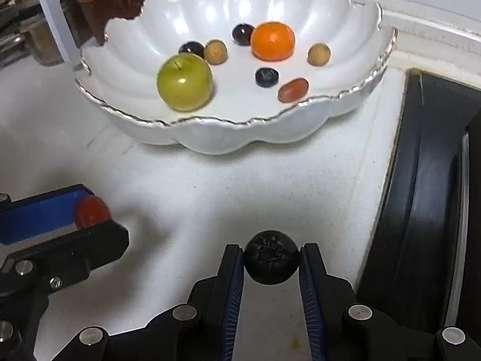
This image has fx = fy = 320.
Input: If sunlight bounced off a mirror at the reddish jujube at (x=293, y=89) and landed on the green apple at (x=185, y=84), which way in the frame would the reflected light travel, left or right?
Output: left
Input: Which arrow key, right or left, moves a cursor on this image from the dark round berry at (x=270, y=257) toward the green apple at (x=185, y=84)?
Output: left
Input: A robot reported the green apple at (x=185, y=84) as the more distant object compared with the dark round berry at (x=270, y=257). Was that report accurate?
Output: yes
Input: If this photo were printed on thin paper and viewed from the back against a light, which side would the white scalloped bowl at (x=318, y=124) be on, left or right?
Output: left
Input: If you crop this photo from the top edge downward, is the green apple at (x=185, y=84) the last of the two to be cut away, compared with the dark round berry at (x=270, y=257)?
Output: no
